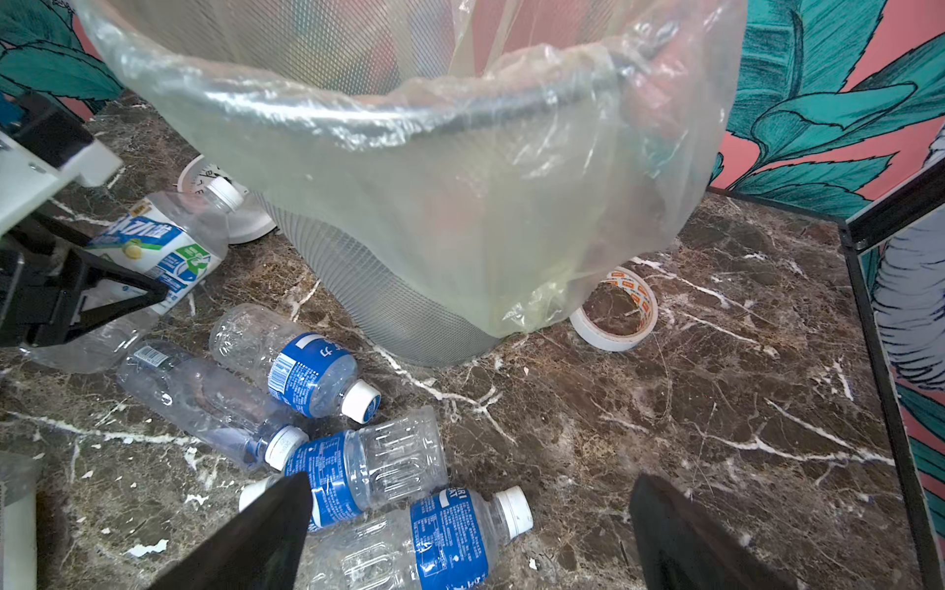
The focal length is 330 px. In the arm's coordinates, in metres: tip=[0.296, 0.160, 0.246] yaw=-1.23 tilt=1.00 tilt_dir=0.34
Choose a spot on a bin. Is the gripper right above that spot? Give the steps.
Bin: pixel (460, 214)
Spot straight below the gripper: (466, 506)
Error right in the picture ≈ -0.001 m
Error up in the picture ≈ 0.082 m
Picture right, in the arm's axes = (cos(yaw), sin(yaw)) = (cos(-1.23), sin(-1.23)) = (0.334, -0.942)
Picture up, in the arm's axes = (-sin(yaw), cos(yaw)) = (0.942, 0.334)
Move = error right · picture right + error up · picture up = -0.001 · (0.334, -0.942) + 0.082 · (0.942, 0.334) = (0.077, 0.028) m
Target = tip + move = (0.296, 0.160) + (0.077, 0.028) = (0.373, 0.188) m
Length of the move = √(0.077² + 0.028²) = 0.082 m
Lined up (within 0.02 m)? 0.082 ≥ 0.02, so no
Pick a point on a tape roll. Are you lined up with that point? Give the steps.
Tape roll: pixel (619, 311)
Spot straight below the gripper: (466, 506)
Error right in the picture ≈ 0.180 m
Error up in the picture ≈ 0.184 m
Picture right, in the arm's axes = (cos(yaw), sin(yaw)) = (cos(-1.23), sin(-1.23)) = (0.334, -0.942)
Picture up, in the arm's axes = (-sin(yaw), cos(yaw)) = (0.942, 0.334)
Move = error right · picture right + error up · picture up = 0.180 · (0.334, -0.942) + 0.184 · (0.942, 0.334) = (0.233, -0.108) m
Target = tip + move = (0.296, 0.160) + (0.233, -0.108) = (0.529, 0.052) m
Length of the move = √(0.233² + (-0.108)²) = 0.257 m
Lined up (within 0.02 m)? 0.257 ≥ 0.02, so no
